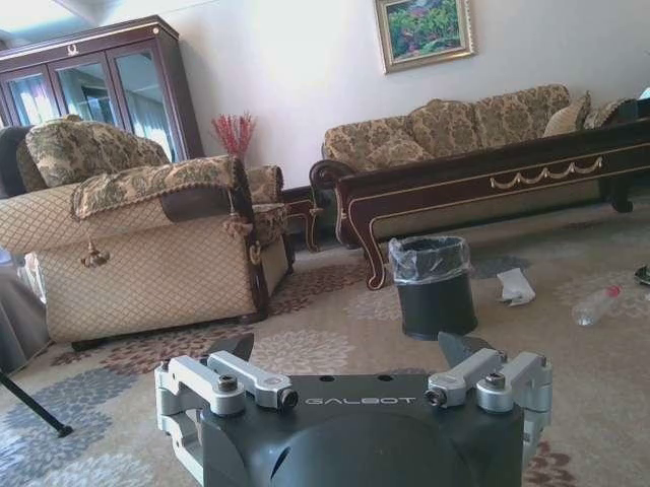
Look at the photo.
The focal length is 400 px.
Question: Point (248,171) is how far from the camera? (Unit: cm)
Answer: Somewhere near 232 centimetres.

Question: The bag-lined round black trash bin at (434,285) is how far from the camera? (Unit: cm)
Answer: Somewhere near 110 centimetres.

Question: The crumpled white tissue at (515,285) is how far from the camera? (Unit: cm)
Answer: Somewhere near 129 centimetres.

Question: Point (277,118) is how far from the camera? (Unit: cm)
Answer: Somewhere near 362 centimetres.

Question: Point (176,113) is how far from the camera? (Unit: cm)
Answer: Somewhere near 325 centimetres.

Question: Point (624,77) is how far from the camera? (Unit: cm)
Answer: Somewhere near 340 centimetres.

